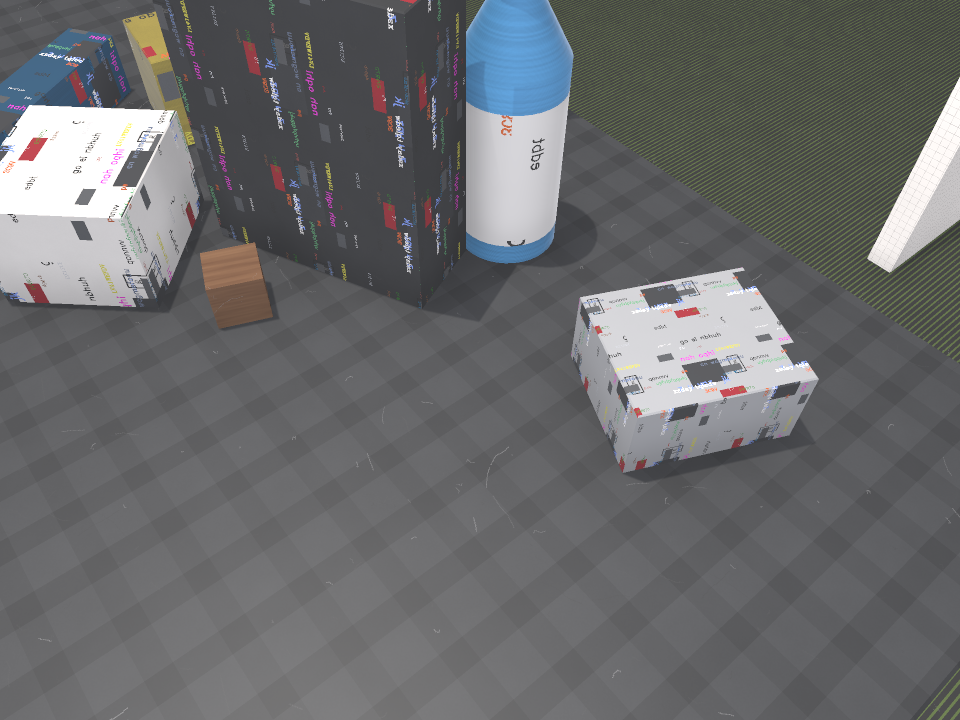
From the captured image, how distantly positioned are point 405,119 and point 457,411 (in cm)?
16.0

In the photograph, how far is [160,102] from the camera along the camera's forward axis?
597 millimetres

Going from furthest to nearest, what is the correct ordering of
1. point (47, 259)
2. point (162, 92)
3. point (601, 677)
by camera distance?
1. point (162, 92)
2. point (47, 259)
3. point (601, 677)

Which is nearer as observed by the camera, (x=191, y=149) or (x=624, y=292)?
(x=624, y=292)

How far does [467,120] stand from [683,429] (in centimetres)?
21.4

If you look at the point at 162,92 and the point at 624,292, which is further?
the point at 162,92

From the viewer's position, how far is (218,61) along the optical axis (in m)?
0.438

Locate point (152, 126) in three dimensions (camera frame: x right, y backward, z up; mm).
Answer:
(-205, -509, 146)

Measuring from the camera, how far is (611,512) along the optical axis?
42.0cm

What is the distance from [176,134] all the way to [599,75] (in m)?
1.753

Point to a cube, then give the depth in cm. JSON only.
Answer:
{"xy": [235, 285], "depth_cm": 47.7}

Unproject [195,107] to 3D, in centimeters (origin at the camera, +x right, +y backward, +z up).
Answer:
(-16.5, -47.3, 14.7)

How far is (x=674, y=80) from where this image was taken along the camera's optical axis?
82.11 inches

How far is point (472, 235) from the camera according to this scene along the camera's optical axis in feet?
1.748

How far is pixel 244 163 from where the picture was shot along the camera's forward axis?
1.604 ft

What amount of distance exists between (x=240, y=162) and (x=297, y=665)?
0.955ft

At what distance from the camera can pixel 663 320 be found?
1.436ft

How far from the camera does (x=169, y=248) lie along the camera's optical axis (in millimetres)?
519
